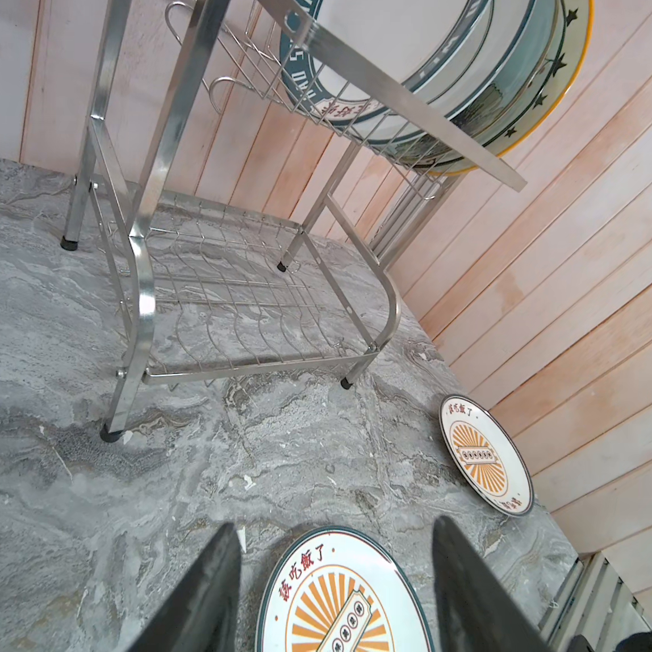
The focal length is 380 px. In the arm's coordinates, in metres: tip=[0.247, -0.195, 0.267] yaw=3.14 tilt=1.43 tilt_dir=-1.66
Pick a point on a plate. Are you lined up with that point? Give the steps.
Plate: at (341, 603)
Spot straight below the gripper: below the image
Offset right in the image ≈ 0.163 m
Offset up in the image ≈ 0.088 m
Image right, in the arm's axes = (cos(yaw), sin(yaw)) = (cos(3.14), sin(3.14)) = (-1.000, 0.002)
Image up, in the arm's axes = (-sin(yaw), cos(yaw)) = (-0.002, -1.000)
Move = offset right × image right + offset up × image up = 0.163 × (-1.000, 0.002) + 0.088 × (-0.002, -1.000) = (-0.163, -0.088) m
New position = tip + move = (0.247, -0.195) + (-0.163, -0.088) = (0.084, -0.283) m
Distance to move = √((-0.163)² + (-0.088)²) = 0.185 m
Lined up (within 0.02 m)? 0.185 ≥ 0.02, so no
